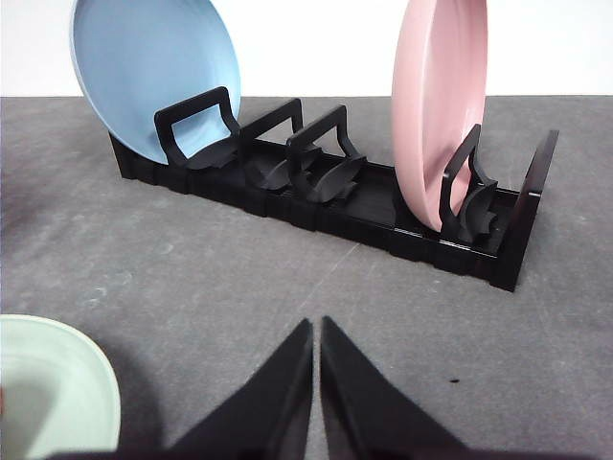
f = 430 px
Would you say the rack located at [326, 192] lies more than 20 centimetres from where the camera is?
Yes.
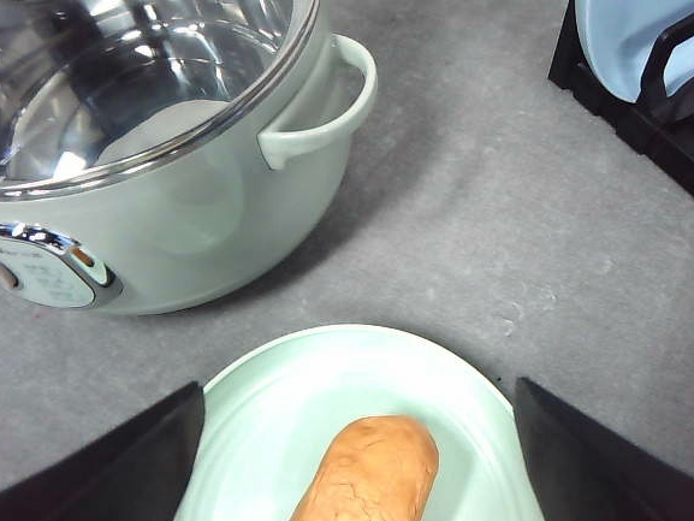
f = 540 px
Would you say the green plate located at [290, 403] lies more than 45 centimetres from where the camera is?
No.
